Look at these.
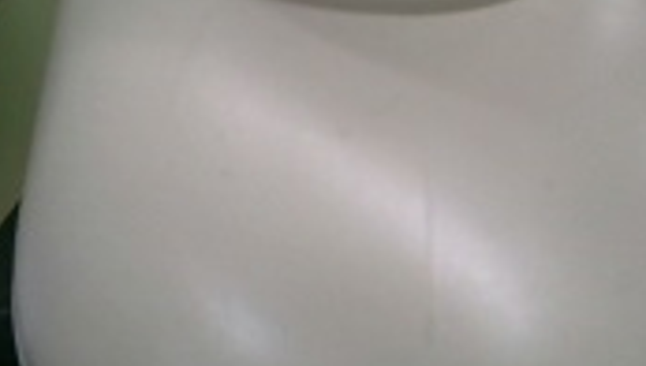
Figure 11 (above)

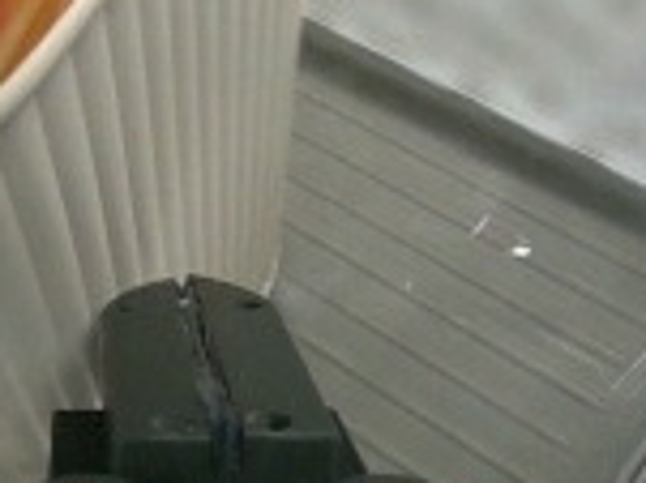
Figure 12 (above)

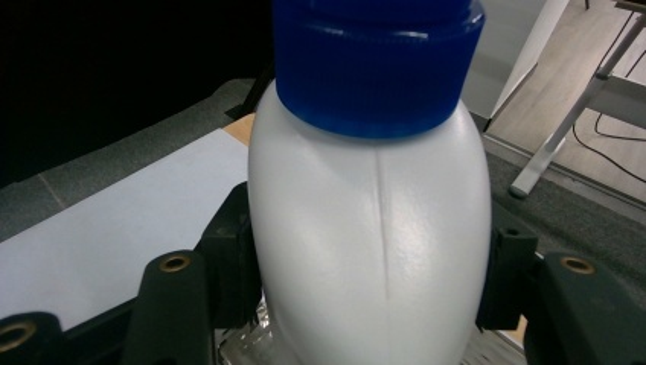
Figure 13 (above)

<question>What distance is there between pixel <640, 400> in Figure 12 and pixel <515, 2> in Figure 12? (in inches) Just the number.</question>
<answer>3.1</answer>
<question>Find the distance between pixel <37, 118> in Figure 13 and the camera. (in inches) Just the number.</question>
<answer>43.0</answer>
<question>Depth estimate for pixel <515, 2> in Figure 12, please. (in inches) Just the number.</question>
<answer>7.7</answer>
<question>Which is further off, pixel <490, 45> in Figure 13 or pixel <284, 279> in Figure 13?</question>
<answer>pixel <490, 45> in Figure 13</answer>
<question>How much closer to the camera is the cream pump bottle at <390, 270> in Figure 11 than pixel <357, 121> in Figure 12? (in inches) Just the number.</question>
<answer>6.3</answer>
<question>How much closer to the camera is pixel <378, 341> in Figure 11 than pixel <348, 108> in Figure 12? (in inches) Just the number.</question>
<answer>6.4</answer>
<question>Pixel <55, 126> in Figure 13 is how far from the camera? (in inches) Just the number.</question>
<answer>45.0</answer>
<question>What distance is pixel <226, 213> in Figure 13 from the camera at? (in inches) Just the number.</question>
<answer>3.2</answer>
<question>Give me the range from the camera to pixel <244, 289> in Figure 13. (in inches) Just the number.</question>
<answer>3.0</answer>
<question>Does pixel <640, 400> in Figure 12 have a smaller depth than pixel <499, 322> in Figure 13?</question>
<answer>No</answer>
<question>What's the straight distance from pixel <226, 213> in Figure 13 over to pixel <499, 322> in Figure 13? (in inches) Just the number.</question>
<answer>2.8</answer>
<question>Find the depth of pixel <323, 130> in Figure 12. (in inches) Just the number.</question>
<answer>8.3</answer>
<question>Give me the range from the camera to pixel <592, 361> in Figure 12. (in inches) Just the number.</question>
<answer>7.3</answer>
